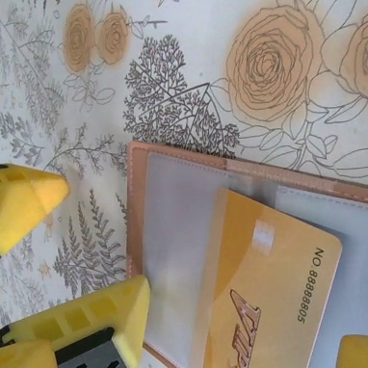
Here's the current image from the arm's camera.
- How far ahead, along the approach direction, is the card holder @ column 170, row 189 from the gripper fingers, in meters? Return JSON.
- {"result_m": 0.095}
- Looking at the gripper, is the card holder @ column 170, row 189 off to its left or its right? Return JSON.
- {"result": "left"}
